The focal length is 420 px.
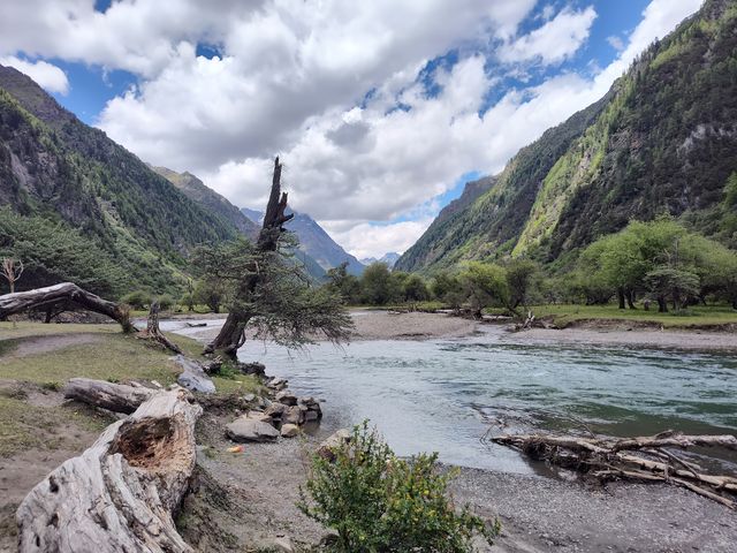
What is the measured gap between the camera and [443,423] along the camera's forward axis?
59.6 feet

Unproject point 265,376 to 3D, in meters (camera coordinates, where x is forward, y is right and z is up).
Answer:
(26.02, -6.35, -6.14)

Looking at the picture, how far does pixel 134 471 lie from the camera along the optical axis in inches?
227

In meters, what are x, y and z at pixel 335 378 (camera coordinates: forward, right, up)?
(29.11, -2.26, -7.03)

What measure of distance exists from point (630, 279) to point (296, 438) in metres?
65.9

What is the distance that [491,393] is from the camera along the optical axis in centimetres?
2386

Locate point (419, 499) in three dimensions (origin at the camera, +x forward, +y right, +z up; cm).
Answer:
(562, 68, -296)

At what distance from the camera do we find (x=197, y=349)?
2512 cm

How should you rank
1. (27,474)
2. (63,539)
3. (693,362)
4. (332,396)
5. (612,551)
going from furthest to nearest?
(693,362)
(332,396)
(612,551)
(27,474)
(63,539)

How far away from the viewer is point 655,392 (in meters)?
23.2

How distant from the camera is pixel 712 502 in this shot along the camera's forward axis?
1055 cm

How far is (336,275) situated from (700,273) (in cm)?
6160

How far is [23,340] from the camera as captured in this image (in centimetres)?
1784

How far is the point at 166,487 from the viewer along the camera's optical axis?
633cm

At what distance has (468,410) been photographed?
2016cm

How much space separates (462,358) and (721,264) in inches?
1936

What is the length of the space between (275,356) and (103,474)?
35590 mm

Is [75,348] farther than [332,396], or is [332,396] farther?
[332,396]

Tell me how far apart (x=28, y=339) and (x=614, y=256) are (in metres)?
73.9

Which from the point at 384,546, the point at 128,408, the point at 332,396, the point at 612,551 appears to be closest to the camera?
the point at 384,546

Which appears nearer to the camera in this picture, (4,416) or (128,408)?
(4,416)

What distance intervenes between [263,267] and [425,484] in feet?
66.6

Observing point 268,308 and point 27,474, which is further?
point 268,308
